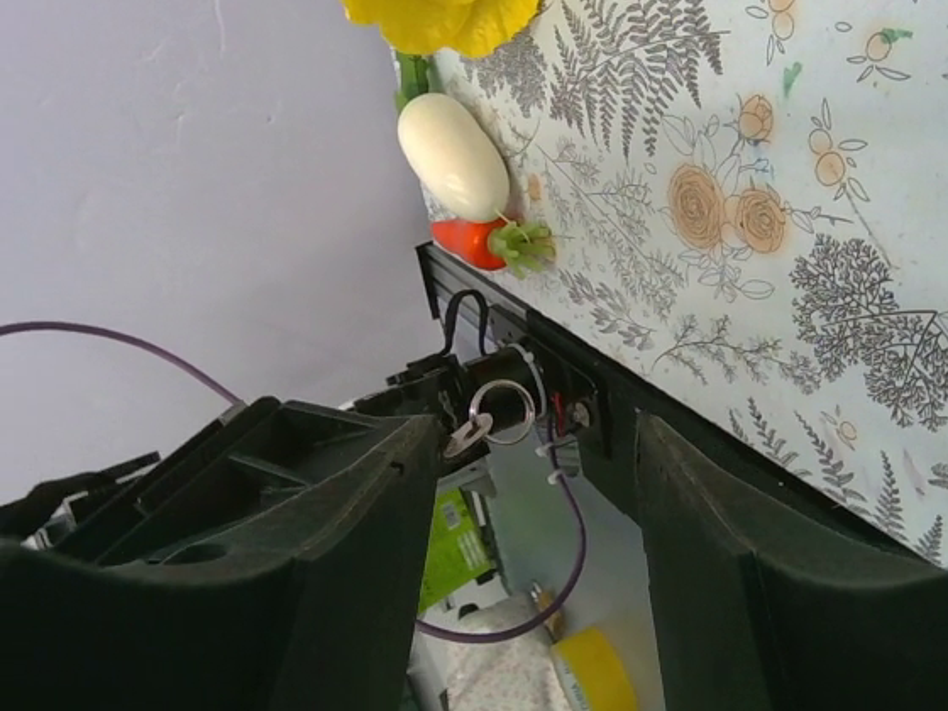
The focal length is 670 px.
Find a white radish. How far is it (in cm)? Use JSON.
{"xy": [452, 156], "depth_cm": 46.4}
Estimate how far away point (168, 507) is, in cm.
18.9
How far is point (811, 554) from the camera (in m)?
0.07
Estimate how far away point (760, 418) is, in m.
0.31
